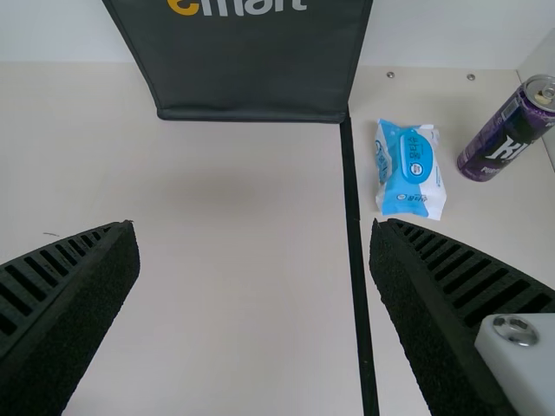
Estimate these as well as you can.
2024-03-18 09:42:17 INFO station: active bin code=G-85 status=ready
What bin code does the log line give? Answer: The log line gives the bin code G-85.
Based on this photo, what's the distance between the purple metal can seen at column 507, row 130 and the point at column 532, row 55? Reply in plain English. Answer: A string stretched from the purple metal can seen at column 507, row 130 to the point at column 532, row 55 would measure 267 millimetres.
Which object, the point at column 443, row 230 or the point at column 287, row 29, has more distance to the camera? Reply in plain English. Answer: Between the point at column 443, row 230 and the point at column 287, row 29, the one lying at greater depth is the point at column 443, row 230.
What's the distance to the purple metal can seen at column 507, row 130 from the camera position? Reply in plain English. Answer: The z-distance from the camera to the purple metal can seen at column 507, row 130 is 404 millimetres.
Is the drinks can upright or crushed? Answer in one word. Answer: Upright
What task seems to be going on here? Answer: The gripper seems to be getting ready to pick up or pack items near a dark bag.
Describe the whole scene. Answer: A gripper with two dark, ridged fingers is open above a pale surface. A dark bag with lettering on it is at the top, and a black strip runs down from near its corner. On the right are a blue-and-white soft packet and a purple can.
